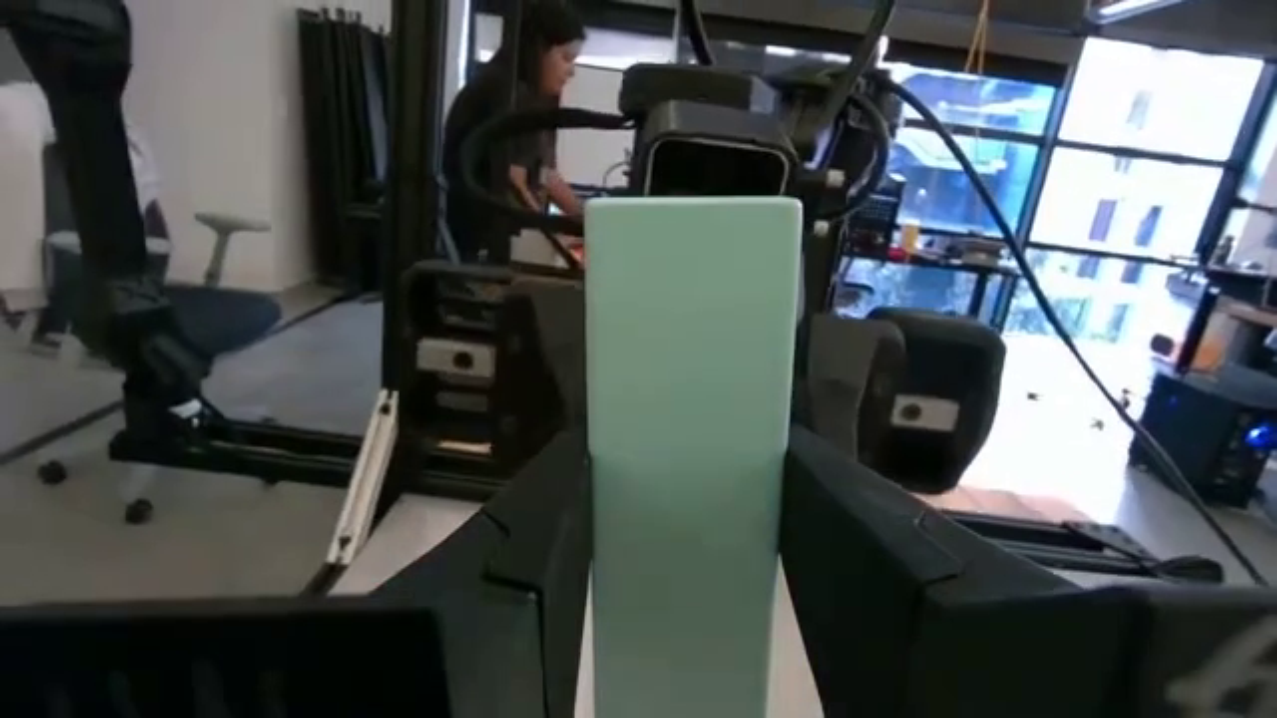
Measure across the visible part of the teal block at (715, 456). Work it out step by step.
Actual size ≈ 2.8 cm
Edges: (591, 456), (783, 456)
Size in pixels = 783 - 591 = 192 px
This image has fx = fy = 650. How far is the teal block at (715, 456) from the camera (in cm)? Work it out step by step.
Distance from the camera = focal length × actual size / size in pixels = 650 × 2.8 / 192 = 9.5 cm
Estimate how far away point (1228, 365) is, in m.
3.05
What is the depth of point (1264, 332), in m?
2.98
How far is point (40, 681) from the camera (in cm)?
3.4
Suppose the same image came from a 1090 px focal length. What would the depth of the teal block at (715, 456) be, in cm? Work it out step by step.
Distance from the camera = focal length × actual size / size in pixels = 1090 × 2.8 / 192 = 15.9 cm
